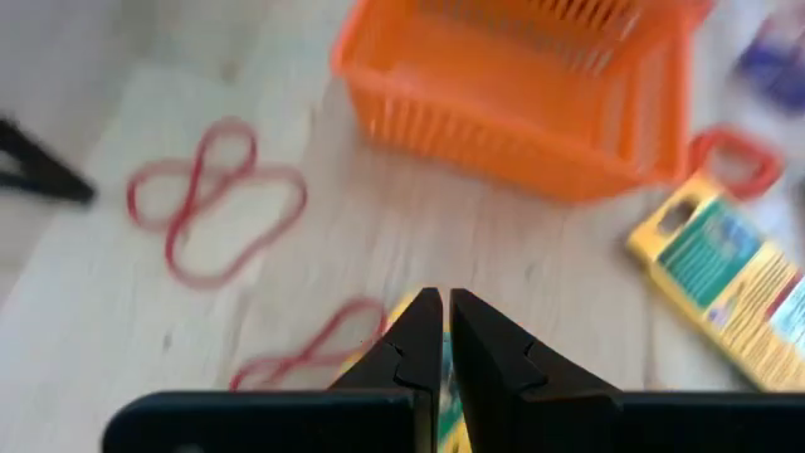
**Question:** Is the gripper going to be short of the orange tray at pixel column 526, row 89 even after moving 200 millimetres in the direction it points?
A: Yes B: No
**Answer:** B

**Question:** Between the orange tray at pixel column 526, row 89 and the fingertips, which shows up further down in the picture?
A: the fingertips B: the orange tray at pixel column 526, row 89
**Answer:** A

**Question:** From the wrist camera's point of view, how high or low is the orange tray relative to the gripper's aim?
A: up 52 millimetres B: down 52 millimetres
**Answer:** A

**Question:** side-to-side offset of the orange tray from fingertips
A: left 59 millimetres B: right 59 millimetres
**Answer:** B

